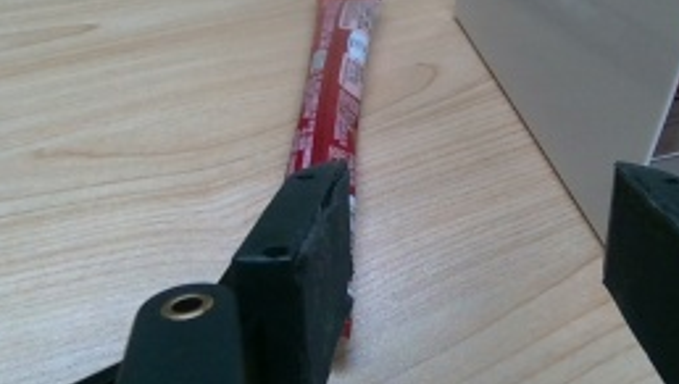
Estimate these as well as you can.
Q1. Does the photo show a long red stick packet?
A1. yes

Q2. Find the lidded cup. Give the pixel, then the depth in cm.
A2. This image doesn't seem to have a lidded cup in it.

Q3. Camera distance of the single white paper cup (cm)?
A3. I can't find the single white paper cup in this picture.

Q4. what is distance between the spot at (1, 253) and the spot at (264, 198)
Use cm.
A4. Looks like 7.3 cm.

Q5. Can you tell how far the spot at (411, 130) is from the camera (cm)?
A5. Approximately 20.4 cm.

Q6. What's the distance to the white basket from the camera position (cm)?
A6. I can't spot any white basket.

